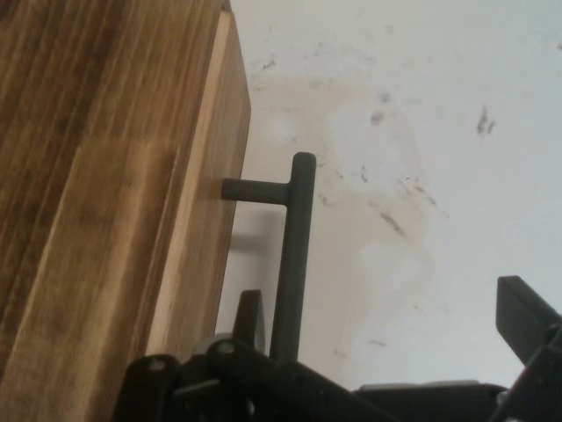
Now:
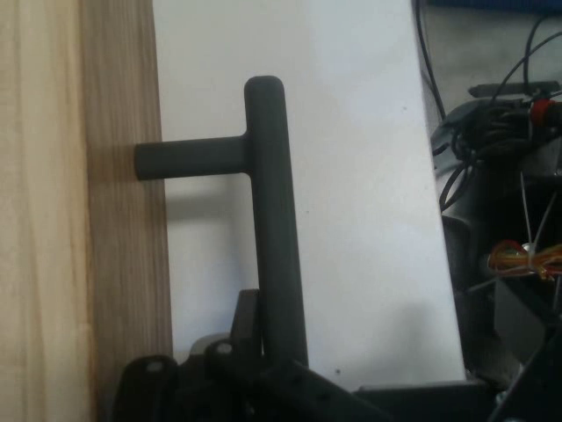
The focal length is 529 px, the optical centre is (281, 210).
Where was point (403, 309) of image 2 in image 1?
out of view
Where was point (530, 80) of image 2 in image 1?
out of view
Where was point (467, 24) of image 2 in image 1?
out of view
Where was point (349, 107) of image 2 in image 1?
out of view
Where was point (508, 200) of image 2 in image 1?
out of view
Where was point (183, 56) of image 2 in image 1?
[546, 169]
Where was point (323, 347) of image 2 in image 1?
out of view
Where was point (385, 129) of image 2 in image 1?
out of view
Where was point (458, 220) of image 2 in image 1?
out of view
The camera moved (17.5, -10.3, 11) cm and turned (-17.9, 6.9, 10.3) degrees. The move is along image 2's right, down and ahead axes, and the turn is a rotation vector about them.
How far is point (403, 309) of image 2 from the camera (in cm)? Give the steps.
Same point in image 1: out of view, so can't triangulate
Depth by eye ≈ 24.9 cm
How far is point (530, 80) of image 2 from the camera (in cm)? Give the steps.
Same point in image 1: out of view, so can't triangulate
Depth by eye ≈ 83.1 cm
